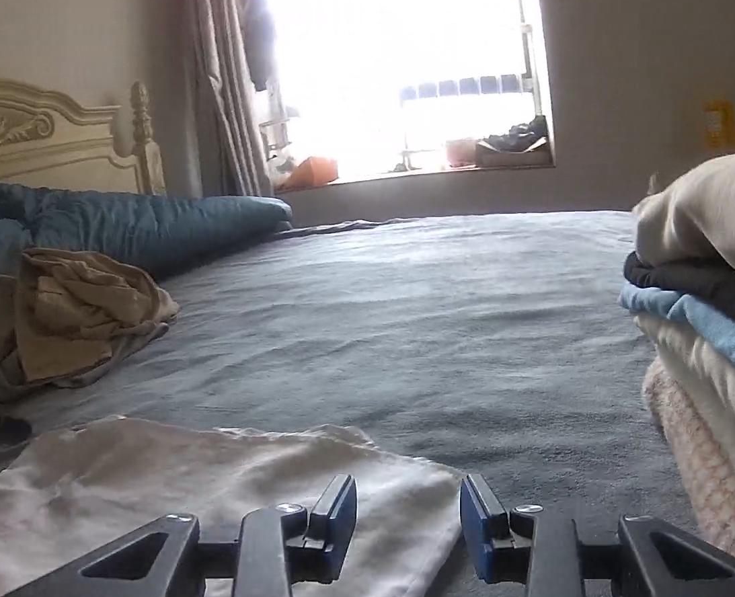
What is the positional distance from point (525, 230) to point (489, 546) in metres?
1.213

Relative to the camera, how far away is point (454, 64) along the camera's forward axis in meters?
2.700

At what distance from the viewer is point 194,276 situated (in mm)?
1279

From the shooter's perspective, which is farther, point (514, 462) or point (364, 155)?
point (364, 155)

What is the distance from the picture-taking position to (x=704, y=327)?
18.5 cm

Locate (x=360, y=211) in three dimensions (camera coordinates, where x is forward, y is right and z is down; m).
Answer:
(2.424, -0.036, -0.422)

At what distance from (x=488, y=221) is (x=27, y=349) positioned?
3.977 ft

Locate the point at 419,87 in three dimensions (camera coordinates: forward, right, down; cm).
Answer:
(278.7, 28.0, -125.6)

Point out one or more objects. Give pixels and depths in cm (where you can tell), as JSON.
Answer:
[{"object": "grey bed", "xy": [413, 323], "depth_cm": 66.6}, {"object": "window", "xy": [406, 41]}]

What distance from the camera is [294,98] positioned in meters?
2.904

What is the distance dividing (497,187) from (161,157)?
1.542m

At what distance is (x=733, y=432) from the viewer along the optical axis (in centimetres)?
18.0

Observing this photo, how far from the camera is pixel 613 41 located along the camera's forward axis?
180.4 centimetres

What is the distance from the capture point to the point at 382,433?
0.406 meters

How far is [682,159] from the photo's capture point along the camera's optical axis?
181.3 centimetres

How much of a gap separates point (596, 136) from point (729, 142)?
0.592m

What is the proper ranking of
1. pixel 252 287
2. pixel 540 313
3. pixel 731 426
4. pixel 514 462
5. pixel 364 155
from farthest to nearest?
pixel 364 155
pixel 252 287
pixel 540 313
pixel 514 462
pixel 731 426

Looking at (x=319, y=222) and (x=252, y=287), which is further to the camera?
(x=319, y=222)
